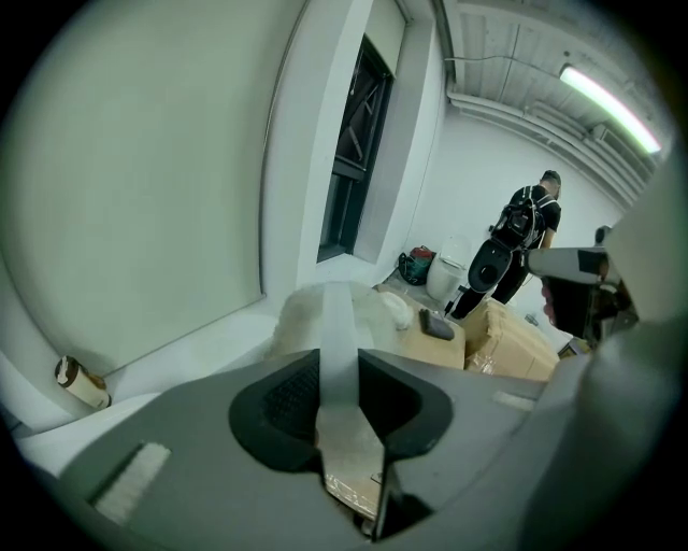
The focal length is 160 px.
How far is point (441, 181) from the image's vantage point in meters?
1.843

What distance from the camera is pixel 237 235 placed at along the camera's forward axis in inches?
18.42

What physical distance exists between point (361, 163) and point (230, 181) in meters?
0.948

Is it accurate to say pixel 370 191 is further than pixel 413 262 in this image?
No

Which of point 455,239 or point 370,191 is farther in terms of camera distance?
point 455,239

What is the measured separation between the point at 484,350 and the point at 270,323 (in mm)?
821

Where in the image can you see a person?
(550, 213)

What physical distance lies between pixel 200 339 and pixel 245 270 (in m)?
0.298

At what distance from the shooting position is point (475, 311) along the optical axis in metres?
0.672

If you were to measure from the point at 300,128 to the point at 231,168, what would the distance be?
0.720 feet

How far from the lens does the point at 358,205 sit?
1.181 metres

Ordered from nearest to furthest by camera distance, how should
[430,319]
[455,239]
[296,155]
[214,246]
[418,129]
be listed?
1. [296,155]
2. [214,246]
3. [430,319]
4. [418,129]
5. [455,239]

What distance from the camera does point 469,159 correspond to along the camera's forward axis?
5.101 ft

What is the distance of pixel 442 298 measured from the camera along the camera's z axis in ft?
6.198

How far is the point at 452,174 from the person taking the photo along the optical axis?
174.0cm

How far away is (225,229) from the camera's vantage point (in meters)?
0.427

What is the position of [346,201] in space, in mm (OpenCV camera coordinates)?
(44, -567, 1215)

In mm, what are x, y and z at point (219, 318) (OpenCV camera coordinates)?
(-463, 170, 526)
